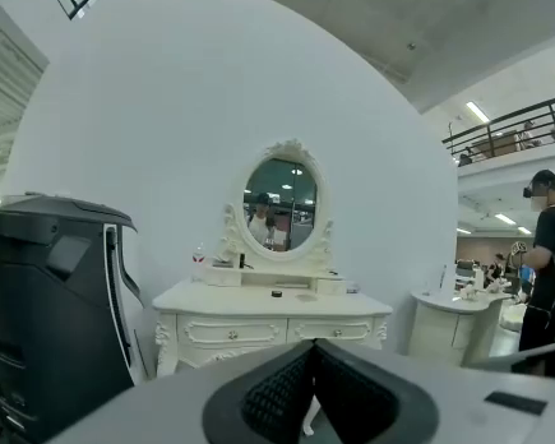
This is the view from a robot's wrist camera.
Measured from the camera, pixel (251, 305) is sixty-eight centimetres away.
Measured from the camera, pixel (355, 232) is one hundred fifteen centimetres away.
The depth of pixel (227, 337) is sixty centimetres.
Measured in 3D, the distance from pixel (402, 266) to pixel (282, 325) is one hundred six centimetres.
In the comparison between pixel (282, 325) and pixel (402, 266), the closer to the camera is pixel (282, 325).
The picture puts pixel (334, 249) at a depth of one hundred eleven centimetres.
